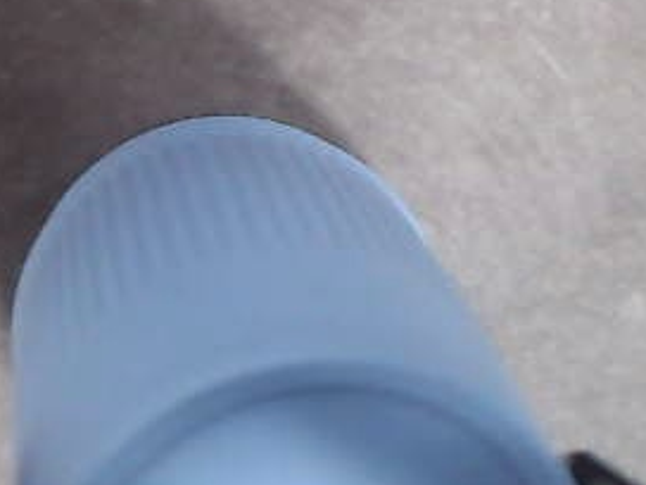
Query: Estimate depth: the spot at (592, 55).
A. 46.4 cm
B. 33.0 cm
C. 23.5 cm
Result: C
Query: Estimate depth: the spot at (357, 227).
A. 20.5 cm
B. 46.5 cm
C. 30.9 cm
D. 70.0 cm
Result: A
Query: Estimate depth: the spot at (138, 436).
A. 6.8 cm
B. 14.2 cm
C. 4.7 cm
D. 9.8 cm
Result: D
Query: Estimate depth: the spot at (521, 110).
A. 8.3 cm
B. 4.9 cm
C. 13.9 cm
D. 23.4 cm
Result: D
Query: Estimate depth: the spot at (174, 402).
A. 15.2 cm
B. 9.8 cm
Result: B
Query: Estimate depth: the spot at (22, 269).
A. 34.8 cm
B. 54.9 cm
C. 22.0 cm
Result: C
